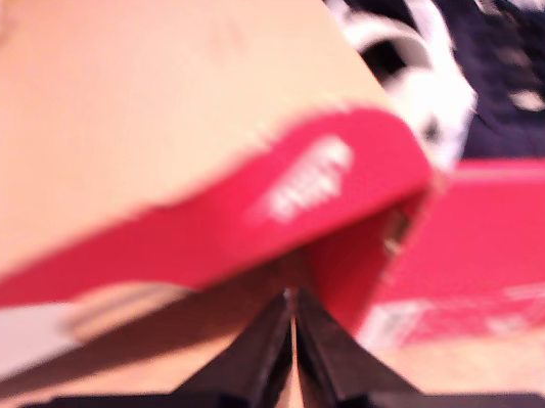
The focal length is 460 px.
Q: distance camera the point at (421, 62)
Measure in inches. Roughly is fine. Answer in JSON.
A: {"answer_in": 10}
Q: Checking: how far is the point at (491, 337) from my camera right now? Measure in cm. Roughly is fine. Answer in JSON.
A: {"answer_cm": 23}
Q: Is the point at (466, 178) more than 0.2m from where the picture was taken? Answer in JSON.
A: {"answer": false}
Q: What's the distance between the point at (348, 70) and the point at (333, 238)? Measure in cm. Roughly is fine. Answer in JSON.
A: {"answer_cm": 7}
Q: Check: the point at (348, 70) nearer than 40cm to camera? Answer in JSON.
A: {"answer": true}
